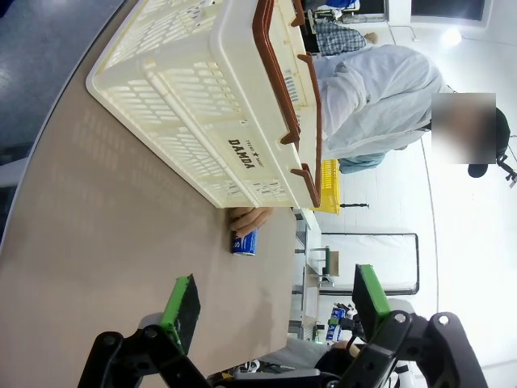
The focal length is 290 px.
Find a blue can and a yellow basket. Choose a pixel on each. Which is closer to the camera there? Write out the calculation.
Blue can: at (245, 246), depth ≈ 64.1 cm
Yellow basket: at (331, 198), depth ≈ 151.9 cm
Depths: 64.1 < 151.9
Answer: blue can
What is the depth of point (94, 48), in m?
0.276
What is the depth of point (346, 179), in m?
4.914
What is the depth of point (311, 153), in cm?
57.1
